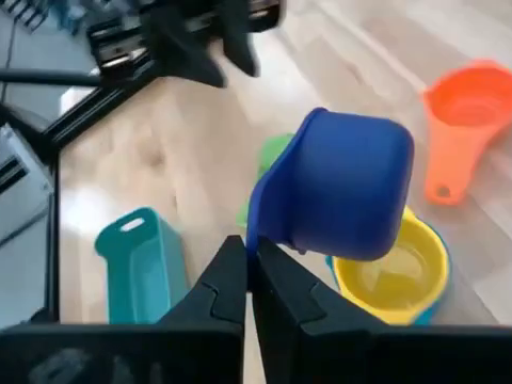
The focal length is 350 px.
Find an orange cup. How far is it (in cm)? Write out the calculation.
Position in the image: (473, 100)
Edge pixels: (426, 171), (498, 65)
Size in the image = √((498 − 426)² + (171 − 65)²) = 128 px
Actual size ≈ 11.3 cm
Depth = focal length × actual size / size in the image = 350 × 11.3 / 128 = 30.9 cm
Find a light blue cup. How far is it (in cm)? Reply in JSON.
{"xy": [139, 245], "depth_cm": 46.9}
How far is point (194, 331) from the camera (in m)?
0.034
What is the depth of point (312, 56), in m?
0.472
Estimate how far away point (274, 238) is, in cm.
11.8
